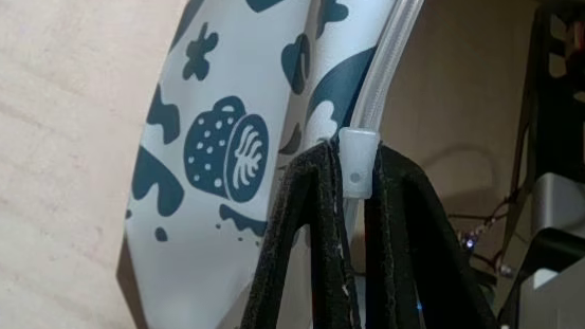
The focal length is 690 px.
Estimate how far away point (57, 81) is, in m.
0.241
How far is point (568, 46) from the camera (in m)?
0.628
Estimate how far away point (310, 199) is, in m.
0.111
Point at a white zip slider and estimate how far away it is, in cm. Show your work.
Location: (359, 141)
Endpoints: (358, 129), (358, 198)
Apparent size = 198 - 129 = 69 px
Physical size ≈ 1.2 cm
Depth = focal length × physical size / apparent size = 690 × 1.2 / 69 = 12.0 cm
